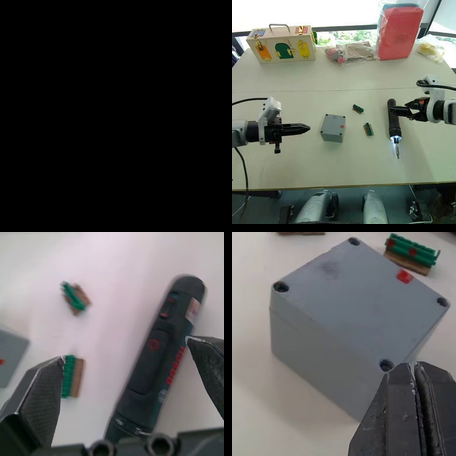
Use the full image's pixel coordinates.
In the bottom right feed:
Give your best guess for how wide the lid at pixel (360, 282) is.
a) 6.1 inches
b) 3.0 inches
b
